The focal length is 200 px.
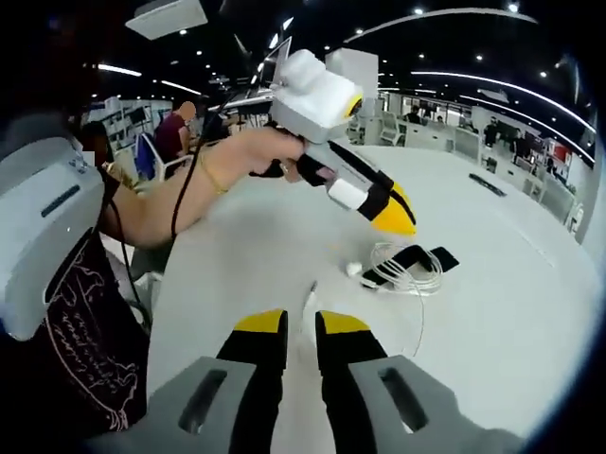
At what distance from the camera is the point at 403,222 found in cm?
17.7

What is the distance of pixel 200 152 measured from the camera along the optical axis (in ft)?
0.69

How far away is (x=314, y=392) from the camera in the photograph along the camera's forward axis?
98 millimetres

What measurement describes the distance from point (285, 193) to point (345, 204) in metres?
0.18

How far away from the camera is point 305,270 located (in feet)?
0.63

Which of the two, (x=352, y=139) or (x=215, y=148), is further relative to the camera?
(x=352, y=139)

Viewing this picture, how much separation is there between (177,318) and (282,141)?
0.18 m

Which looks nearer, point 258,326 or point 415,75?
point 258,326

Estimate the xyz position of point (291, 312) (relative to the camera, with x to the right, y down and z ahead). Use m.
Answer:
(-0.008, 0.071, 0.153)

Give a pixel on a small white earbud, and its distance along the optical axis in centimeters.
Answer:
(354, 269), 18.8 centimeters

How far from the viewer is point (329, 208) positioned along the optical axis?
29.2cm

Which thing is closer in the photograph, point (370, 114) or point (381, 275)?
point (381, 275)

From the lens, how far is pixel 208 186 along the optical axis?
217 mm

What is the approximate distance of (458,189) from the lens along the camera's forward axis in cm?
37.9

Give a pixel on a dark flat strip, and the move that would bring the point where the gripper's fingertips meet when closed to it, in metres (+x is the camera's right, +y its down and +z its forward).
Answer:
(411, 254), offset (0.098, -0.027, 0.048)

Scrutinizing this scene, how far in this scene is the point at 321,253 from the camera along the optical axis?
213mm

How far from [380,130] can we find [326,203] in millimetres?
3530

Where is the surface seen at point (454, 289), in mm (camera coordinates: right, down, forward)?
(165, 69, 160)

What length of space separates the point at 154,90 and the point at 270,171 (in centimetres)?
630.7
